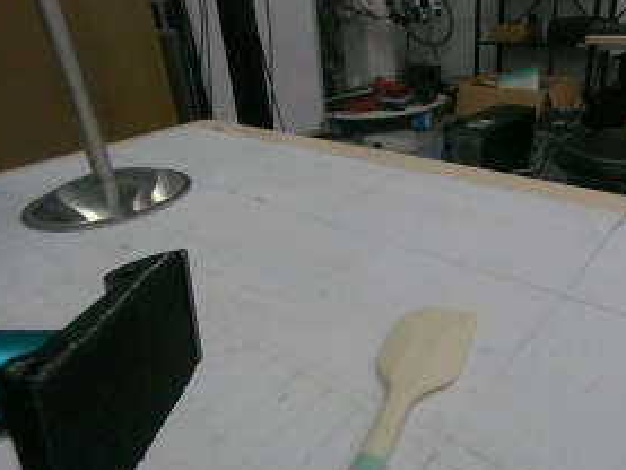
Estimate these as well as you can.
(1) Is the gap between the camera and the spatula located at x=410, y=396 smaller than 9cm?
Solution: No.
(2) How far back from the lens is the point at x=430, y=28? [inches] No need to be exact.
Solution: About 135in from the camera.
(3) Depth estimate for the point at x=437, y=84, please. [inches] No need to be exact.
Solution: 132in from the camera.
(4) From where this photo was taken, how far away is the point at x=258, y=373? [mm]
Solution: 244mm, roughly.
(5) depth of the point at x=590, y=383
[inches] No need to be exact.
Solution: Approximately 8in.
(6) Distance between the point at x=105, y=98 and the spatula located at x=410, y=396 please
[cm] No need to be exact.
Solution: Roughly 194cm.
